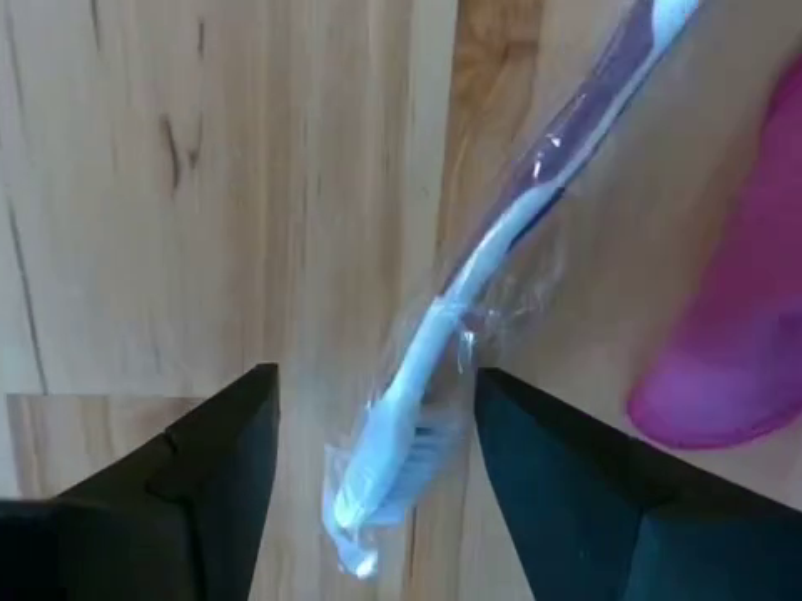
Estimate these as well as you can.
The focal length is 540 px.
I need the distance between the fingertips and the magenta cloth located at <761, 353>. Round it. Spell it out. Three inches
